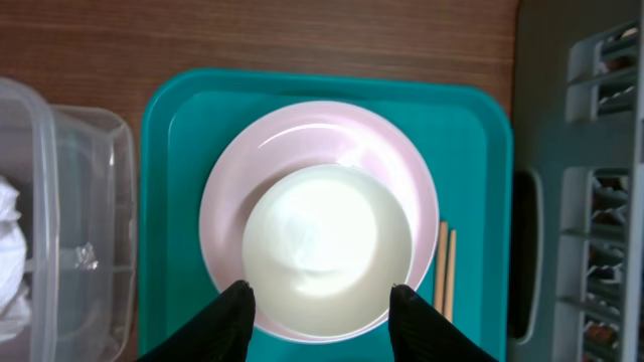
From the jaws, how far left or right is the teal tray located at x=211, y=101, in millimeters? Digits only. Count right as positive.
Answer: -86
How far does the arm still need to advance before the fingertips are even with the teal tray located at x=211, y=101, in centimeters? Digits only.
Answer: 18.5
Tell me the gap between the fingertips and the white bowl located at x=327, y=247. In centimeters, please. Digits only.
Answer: 17.4
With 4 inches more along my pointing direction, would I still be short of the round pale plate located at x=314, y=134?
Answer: Yep
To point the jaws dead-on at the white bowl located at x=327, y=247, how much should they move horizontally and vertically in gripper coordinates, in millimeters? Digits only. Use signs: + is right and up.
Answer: (4, -94)
